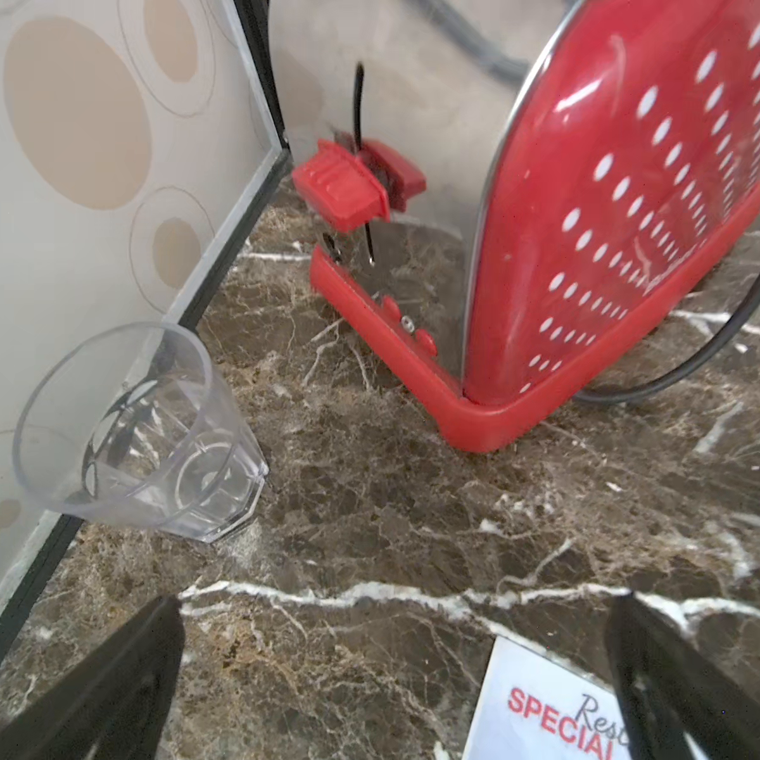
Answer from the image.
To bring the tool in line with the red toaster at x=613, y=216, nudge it right.
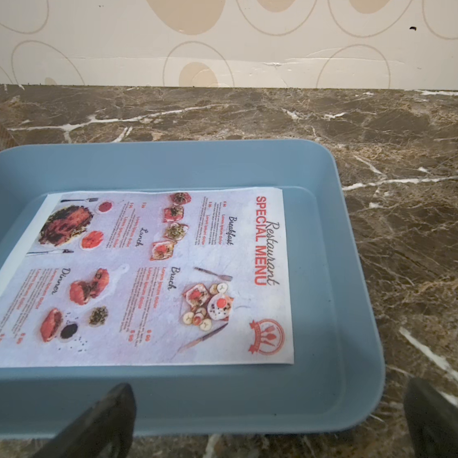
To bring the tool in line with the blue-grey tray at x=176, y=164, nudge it left.
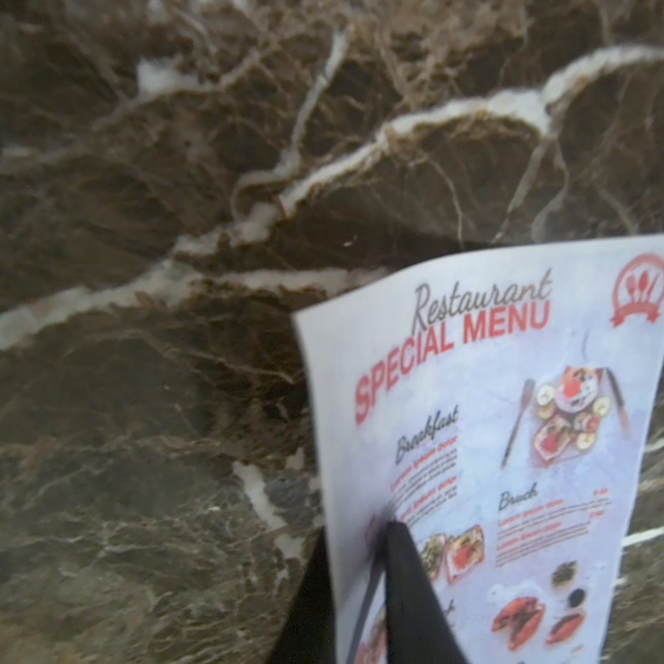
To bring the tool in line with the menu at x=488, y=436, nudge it right.
